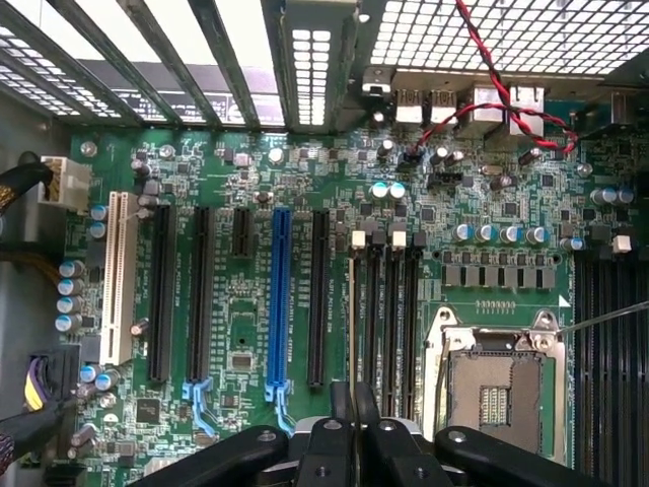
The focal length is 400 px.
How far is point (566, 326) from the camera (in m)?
0.218
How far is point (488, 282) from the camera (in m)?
0.213
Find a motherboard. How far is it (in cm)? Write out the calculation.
Location: (248, 271)
Edges: (59, 307), (573, 307)
Apparent span = 573 - 59 = 514 px
Actual span: about 27.3 cm
Depth = focal length * actual span / apparent span = 400 * 27.3 / 514 = 21.2 cm
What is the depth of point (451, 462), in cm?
9.1
